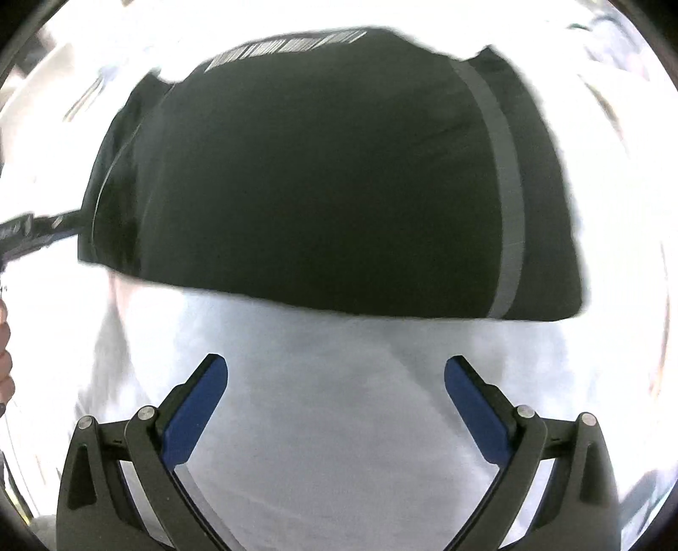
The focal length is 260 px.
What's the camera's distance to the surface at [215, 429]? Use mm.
~159 mm

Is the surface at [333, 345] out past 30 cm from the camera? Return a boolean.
False

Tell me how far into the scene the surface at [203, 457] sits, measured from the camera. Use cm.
~15.3 cm

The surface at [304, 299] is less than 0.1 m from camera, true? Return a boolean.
False

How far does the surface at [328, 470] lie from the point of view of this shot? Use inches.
~5.6 in

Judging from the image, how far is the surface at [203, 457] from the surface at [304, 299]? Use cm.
~15.3 cm

